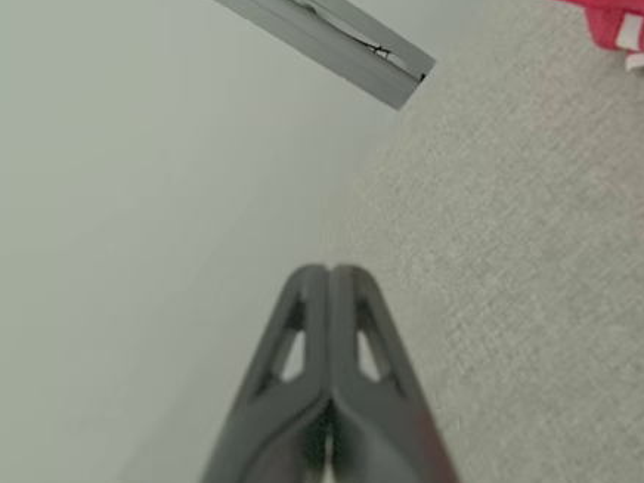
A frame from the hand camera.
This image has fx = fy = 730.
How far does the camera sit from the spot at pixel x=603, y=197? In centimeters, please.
about 21.2 cm
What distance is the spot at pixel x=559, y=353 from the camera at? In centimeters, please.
about 20.0 cm
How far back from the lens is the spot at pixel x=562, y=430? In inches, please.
about 7.4 in
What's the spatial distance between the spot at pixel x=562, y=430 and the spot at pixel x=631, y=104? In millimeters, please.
about 103 mm
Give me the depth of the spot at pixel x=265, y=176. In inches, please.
about 30.0 in
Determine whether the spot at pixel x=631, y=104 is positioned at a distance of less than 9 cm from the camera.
no
